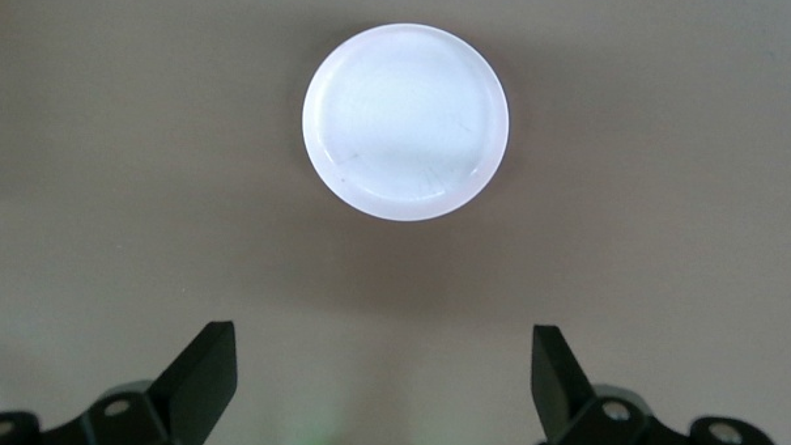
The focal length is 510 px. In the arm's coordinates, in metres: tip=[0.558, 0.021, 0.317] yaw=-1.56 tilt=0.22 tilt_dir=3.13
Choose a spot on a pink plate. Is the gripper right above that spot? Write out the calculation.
Pink plate: pixel (405, 122)
Going straight down, the gripper lands at: (407, 104)
Error right in the picture ≈ -0.001 m
Error up in the picture ≈ -0.017 m
Picture right, in the arm's axes = (cos(yaw), sin(yaw)) = (cos(-1.56), sin(-1.56)) = (0.011, -1.000)
Picture up, in the arm's axes = (-sin(yaw), cos(yaw)) = (1.000, 0.011)
Move = error right × picture right + error up × picture up = -0.001 × (0.011, -1.000) + (-0.017) × (1.000, 0.011) = (-0.017, 0.001) m
Target = tip + move = (0.558, 0.021) + (-0.017, 0.001) = (0.541, 0.022) m
Distance to move = √((-0.017)² + 0.001²) = 0.017 m
Lined up (within 0.02 m)? 0.017 < 0.02, so yes
